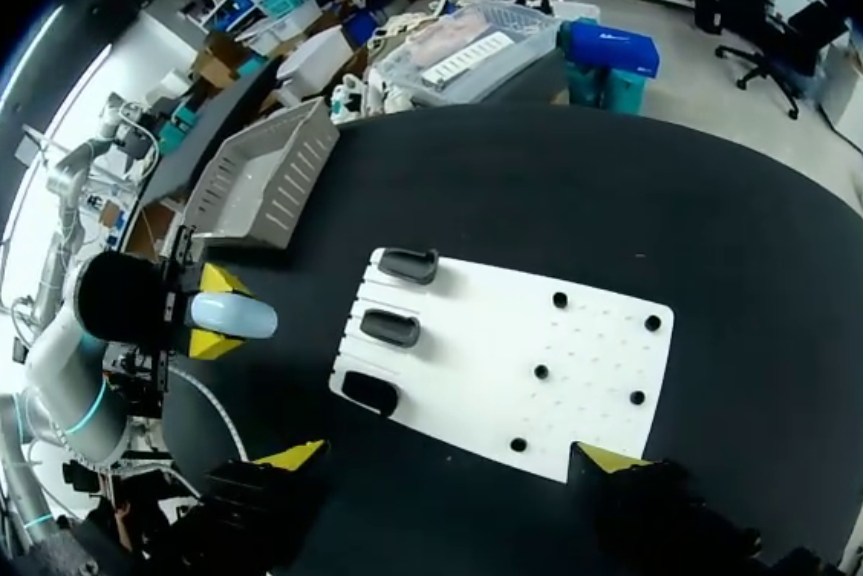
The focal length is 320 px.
1. After a left-right mirror of this image, would the part of the board located at (599, 380) sit in the left or right half?
A: right B: left
B
2. After exchanging the two side halves of this picture, would the right half contain the part of the board located at (599, 380)?
A: yes B: no
B
